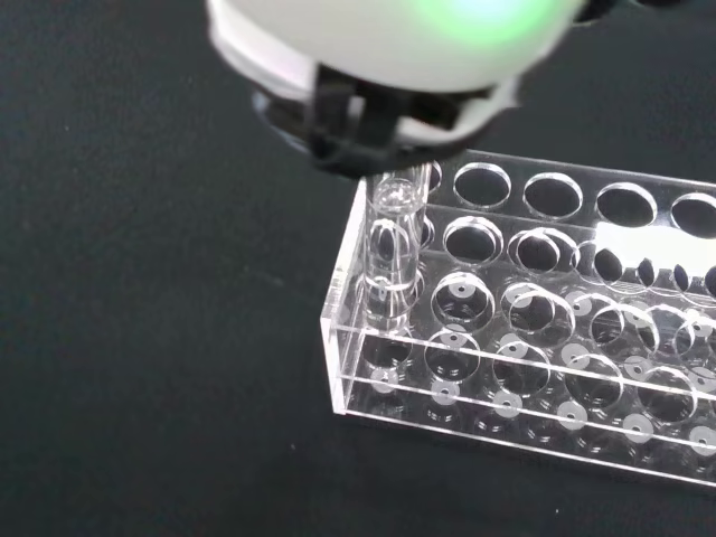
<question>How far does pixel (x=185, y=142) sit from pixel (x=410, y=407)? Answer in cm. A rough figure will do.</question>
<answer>It comes to 18 centimeters.</answer>
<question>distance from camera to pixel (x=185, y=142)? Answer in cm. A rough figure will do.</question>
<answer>34 centimeters from the camera.</answer>
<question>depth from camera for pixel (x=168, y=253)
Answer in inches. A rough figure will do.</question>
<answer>I'd say 12 inches.</answer>
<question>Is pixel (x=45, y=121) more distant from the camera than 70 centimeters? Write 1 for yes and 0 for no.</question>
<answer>0</answer>
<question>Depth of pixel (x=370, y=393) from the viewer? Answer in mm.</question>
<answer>266 millimeters from the camera.</answer>
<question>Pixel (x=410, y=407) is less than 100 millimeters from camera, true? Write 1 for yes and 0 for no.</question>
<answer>0</answer>
